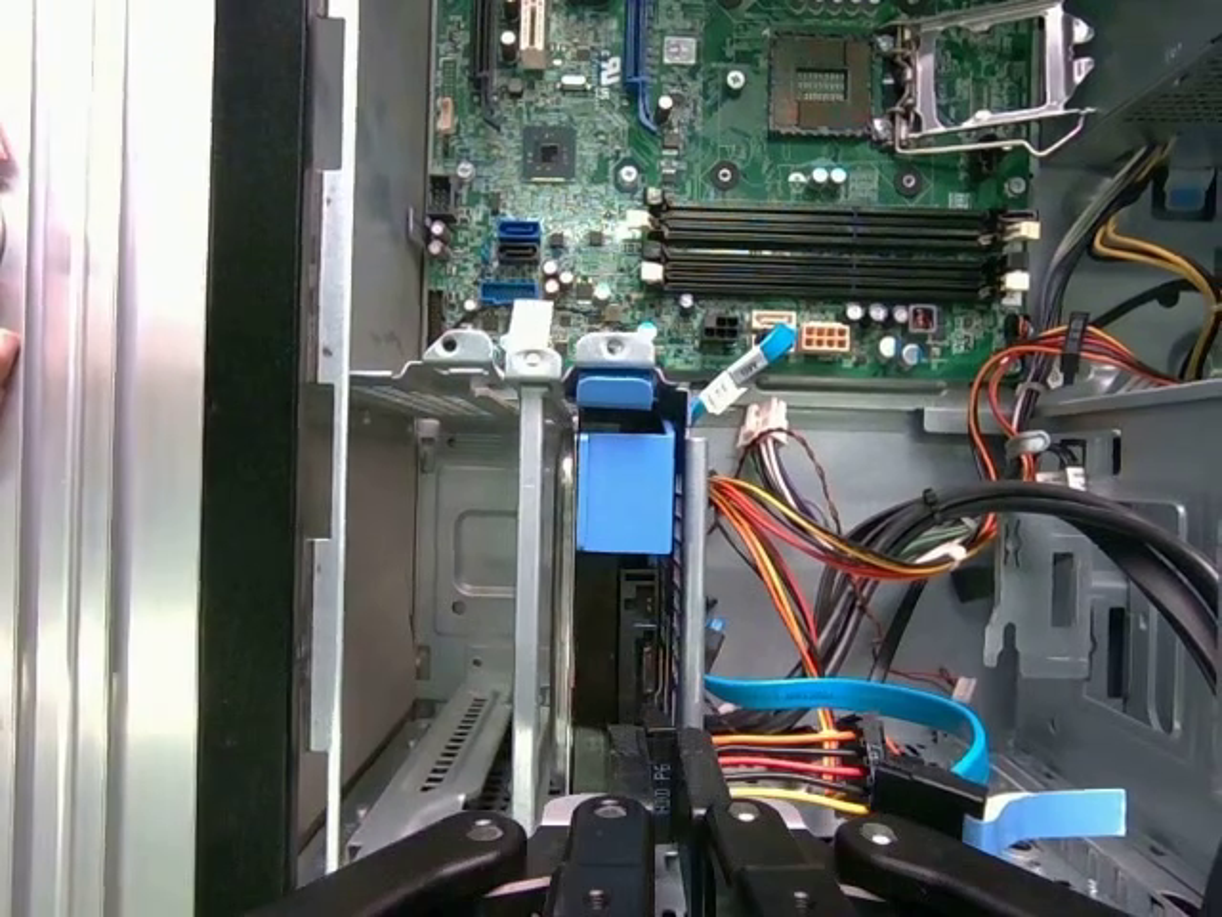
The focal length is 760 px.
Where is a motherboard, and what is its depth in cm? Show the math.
Location: (676, 170)
Edges: (430, 191), (1026, 191)
Apparent span = 1026 - 430 = 596 px
Actual span ≈ 24.0 cm
Distance from the camera = focal length × actual span / apparent span = 760 × 24.0 / 596 = 30.6 cm
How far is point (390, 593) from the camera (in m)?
0.273
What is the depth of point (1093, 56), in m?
0.279
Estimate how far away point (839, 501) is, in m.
0.319
